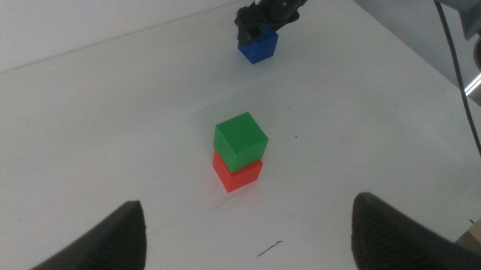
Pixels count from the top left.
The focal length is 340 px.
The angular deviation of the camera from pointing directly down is 35°.
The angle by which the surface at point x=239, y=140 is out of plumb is 85°.
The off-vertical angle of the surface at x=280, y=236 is 90°.
